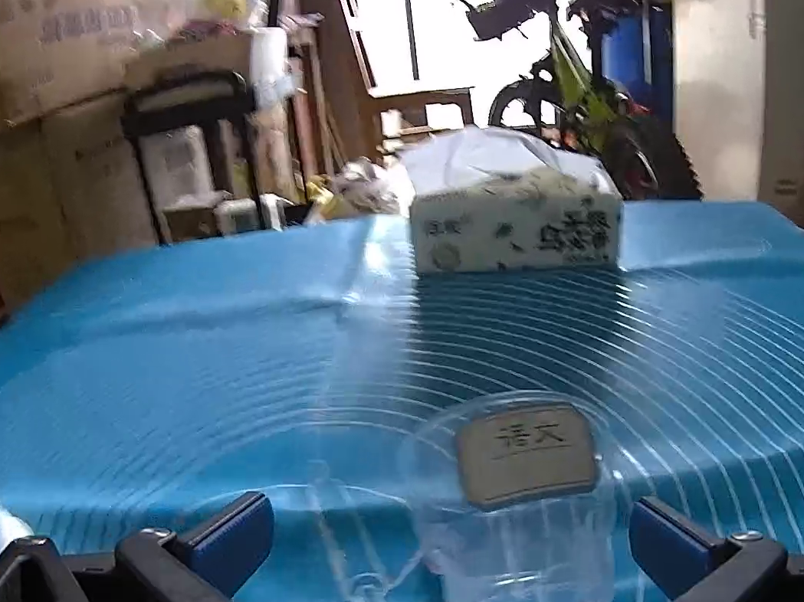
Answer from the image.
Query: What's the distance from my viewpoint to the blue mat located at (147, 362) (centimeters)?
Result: 30.0 cm
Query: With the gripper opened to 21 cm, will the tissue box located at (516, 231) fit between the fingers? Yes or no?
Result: Yes
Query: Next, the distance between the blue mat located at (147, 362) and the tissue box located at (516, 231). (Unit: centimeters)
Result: 23.4 cm
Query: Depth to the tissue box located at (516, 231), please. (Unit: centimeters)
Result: 33.9 cm
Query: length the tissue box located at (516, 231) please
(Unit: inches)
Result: 4.9 in
